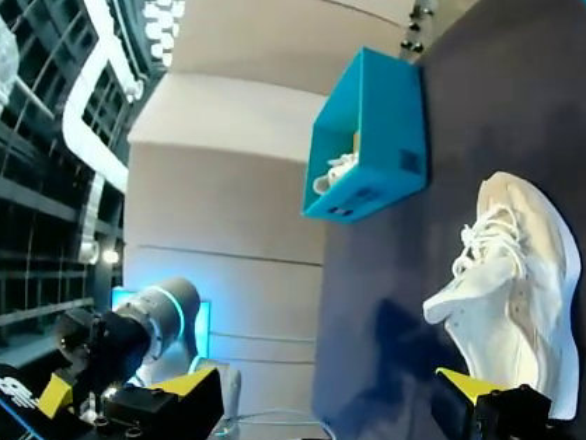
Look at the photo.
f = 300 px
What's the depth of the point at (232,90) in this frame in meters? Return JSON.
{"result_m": 2.01}
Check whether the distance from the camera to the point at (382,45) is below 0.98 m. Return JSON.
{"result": false}
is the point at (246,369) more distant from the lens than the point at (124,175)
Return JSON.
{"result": false}
